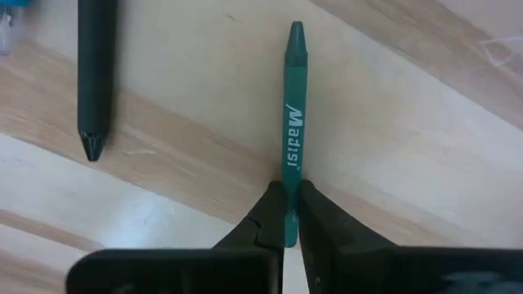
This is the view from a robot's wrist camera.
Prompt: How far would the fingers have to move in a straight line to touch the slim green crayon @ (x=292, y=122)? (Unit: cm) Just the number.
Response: 3.4

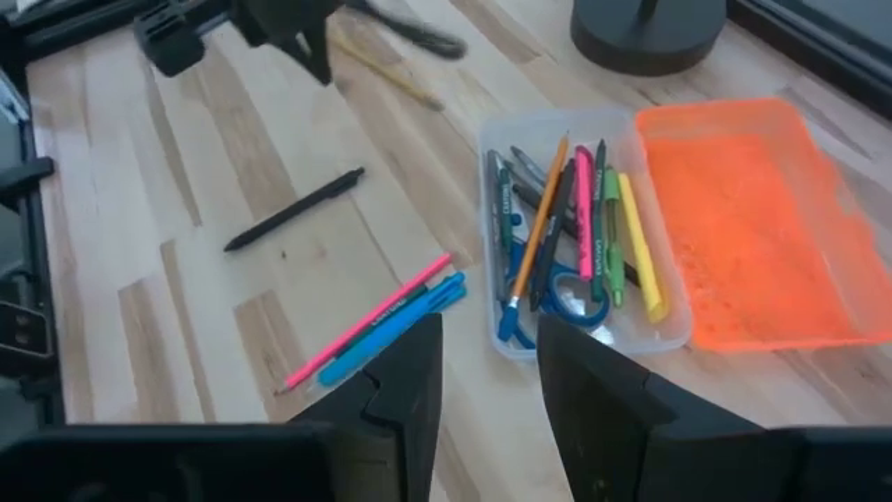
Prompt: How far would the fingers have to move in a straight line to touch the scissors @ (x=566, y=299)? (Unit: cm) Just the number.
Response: 25.0

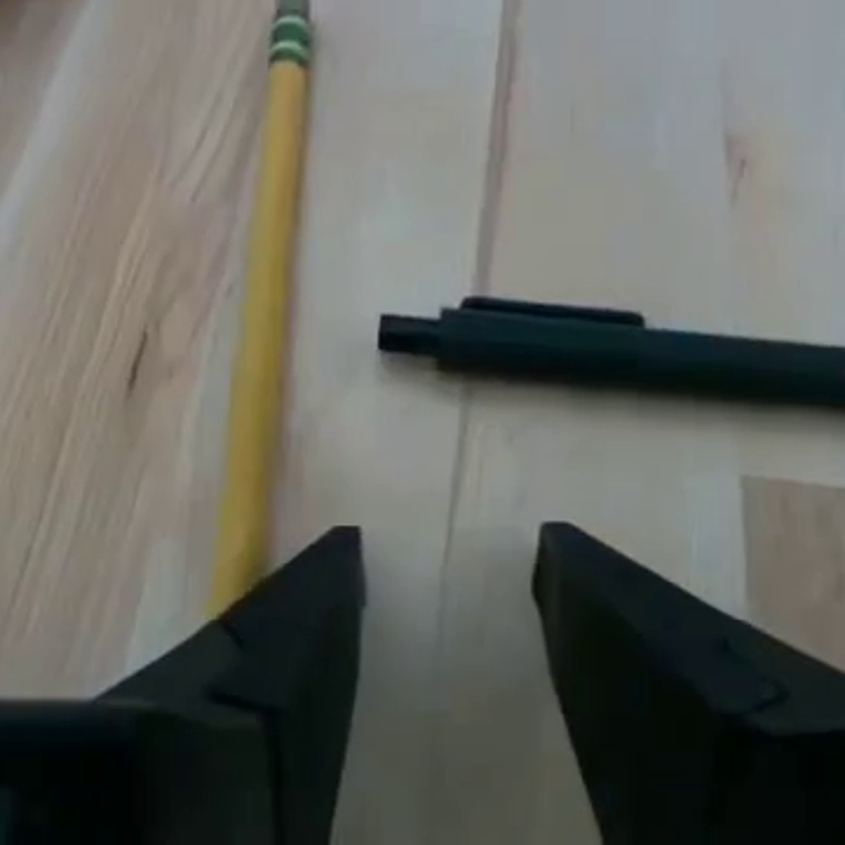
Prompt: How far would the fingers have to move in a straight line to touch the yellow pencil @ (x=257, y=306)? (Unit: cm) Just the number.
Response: 5.4

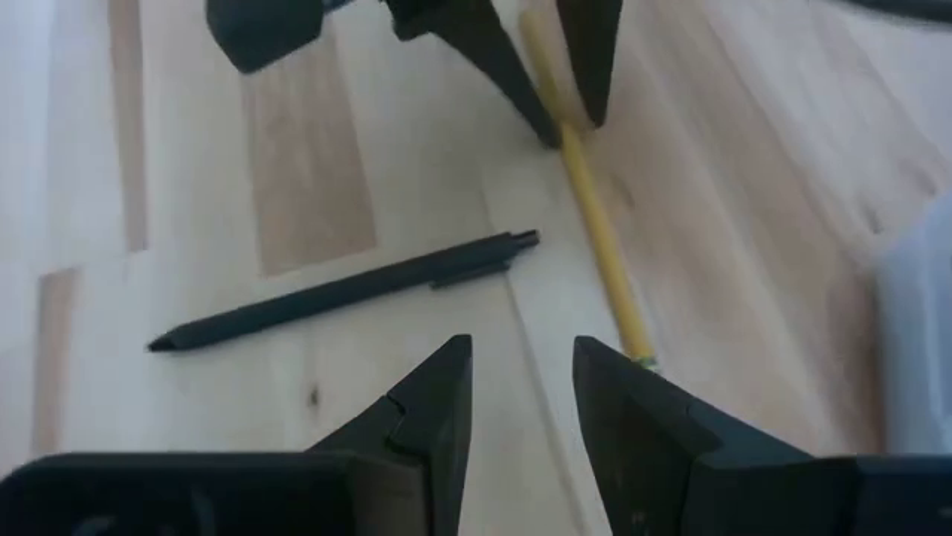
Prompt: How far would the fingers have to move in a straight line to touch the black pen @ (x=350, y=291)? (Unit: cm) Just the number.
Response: 8.8

